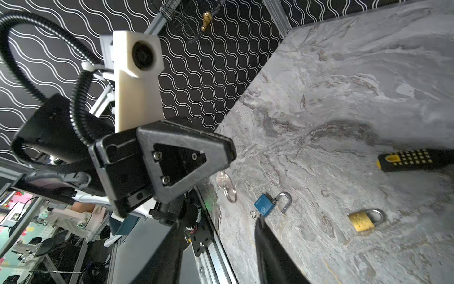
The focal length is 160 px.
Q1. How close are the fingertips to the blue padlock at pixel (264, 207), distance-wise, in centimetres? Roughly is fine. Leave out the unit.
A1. 30

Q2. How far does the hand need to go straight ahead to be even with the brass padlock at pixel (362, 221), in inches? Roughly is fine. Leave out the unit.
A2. 4

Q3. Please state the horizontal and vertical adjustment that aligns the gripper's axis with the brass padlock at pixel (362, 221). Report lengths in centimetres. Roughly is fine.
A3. 22 right / 13 down

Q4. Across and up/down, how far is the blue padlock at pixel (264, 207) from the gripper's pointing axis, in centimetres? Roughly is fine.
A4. 10 right / 21 down

